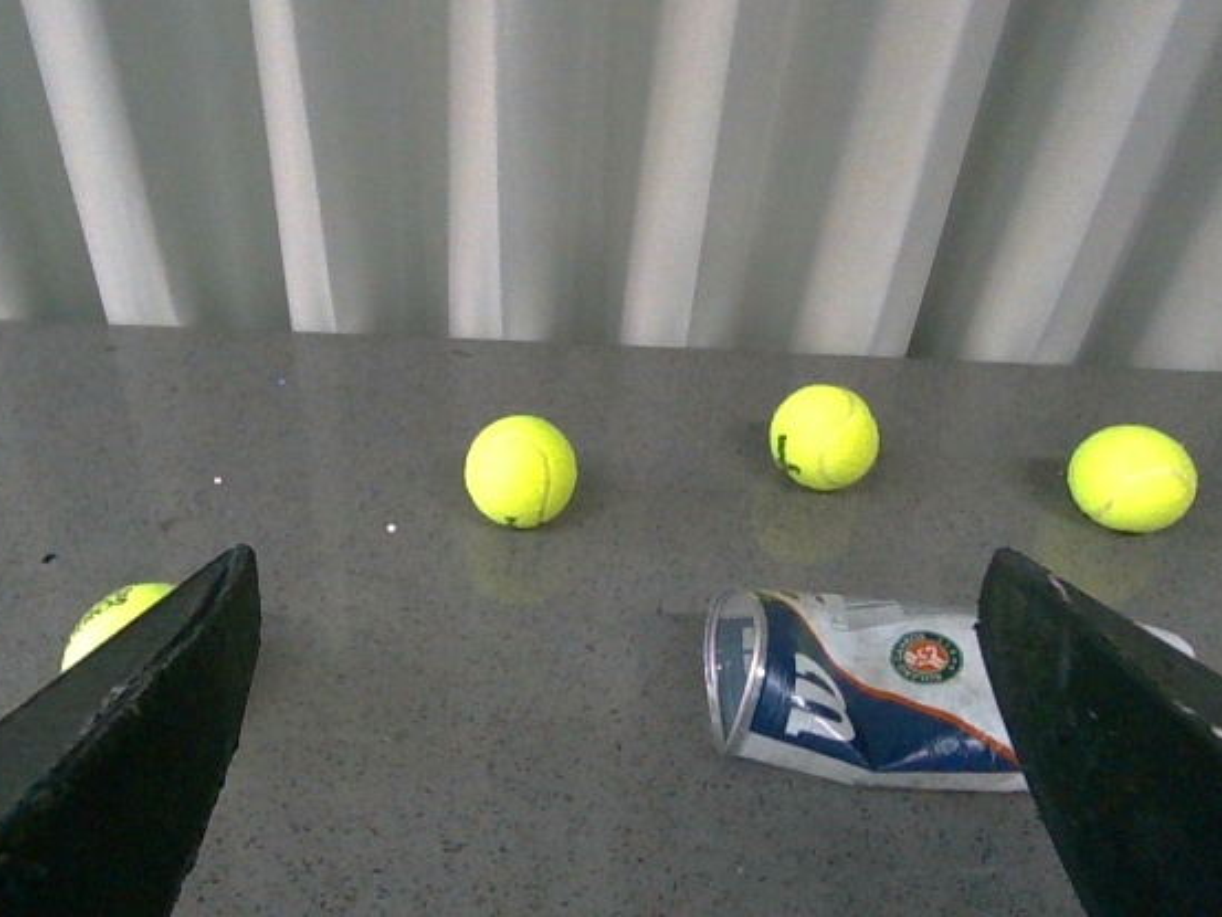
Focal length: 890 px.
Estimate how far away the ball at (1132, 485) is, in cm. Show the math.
Physical span ≈ 6.6 cm
Opposite edges: (1132, 425), (1132, 531)
Span in the image = 531 − 425 = 106 px
Distance = focal length × physical span / span in the image = 890 × 6.6 / 106 = 55.4 cm
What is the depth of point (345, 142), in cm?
66.9
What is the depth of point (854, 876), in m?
0.361
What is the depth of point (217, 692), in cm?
8.8
